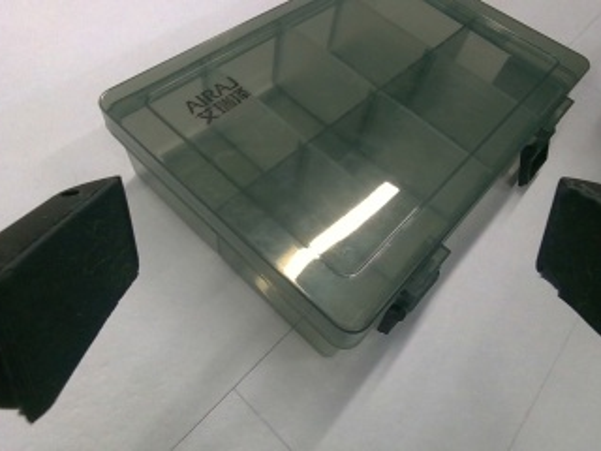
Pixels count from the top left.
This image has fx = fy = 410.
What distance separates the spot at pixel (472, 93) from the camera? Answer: It's about 205 mm away.
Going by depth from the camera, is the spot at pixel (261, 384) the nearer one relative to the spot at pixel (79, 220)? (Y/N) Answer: N.
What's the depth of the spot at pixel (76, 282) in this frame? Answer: The camera is 72 mm from the spot at pixel (76, 282).
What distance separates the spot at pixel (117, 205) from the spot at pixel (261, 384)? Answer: They're about 100 mm apart.
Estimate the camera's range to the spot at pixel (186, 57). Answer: Roughly 180 mm from the viewpoint.
